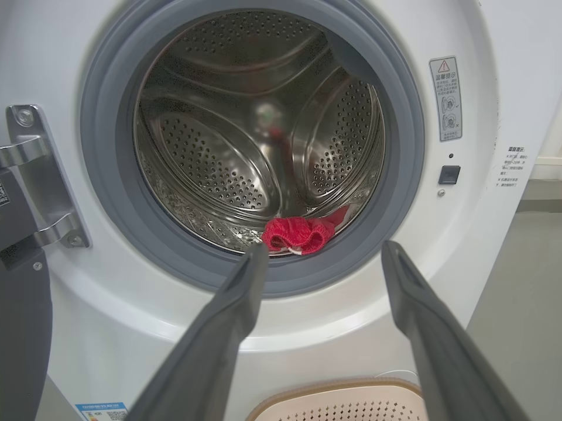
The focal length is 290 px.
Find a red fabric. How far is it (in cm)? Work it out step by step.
Position in the image: (298, 233)
Opposite edges: (304, 218), (310, 253)
Span in pixels = √((310 − 304)² + (253 − 218)²) = 36 px
True span ≈ 4.9 cm
Depth = focal length × true span / span in pixels = 290 × 4.9 / 36 = 39.5 cm
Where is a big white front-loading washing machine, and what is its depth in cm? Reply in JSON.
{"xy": [418, 86], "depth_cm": 27.4}
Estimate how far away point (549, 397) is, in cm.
53.6
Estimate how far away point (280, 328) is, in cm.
38.9
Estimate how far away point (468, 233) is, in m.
0.34
